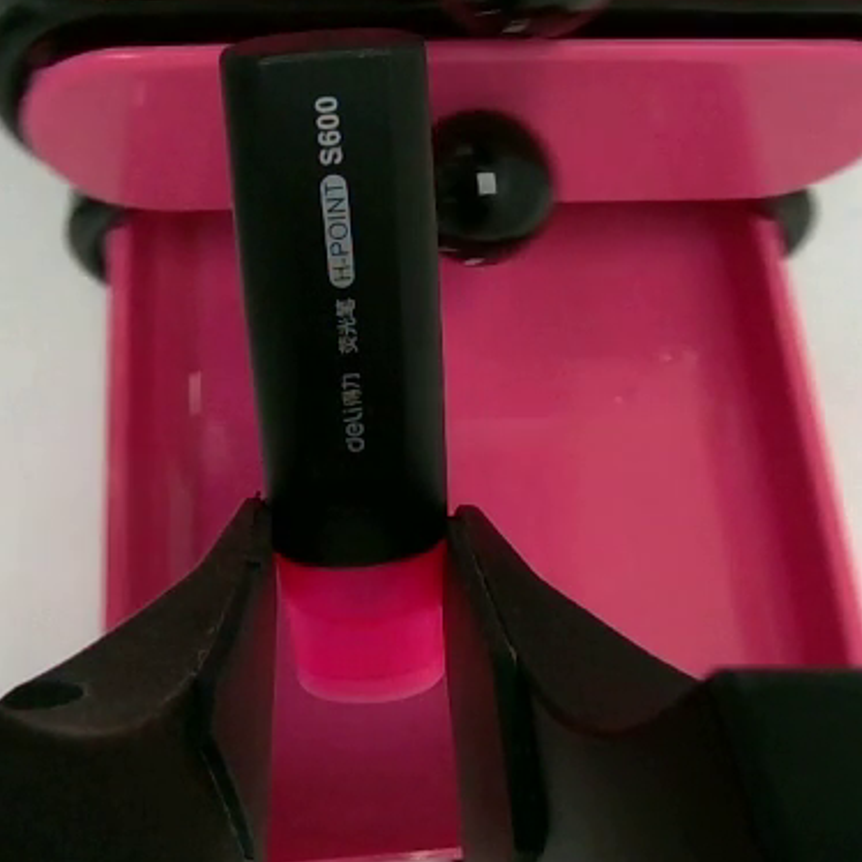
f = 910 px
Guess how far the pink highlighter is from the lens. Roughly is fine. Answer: approximately 0.10 metres
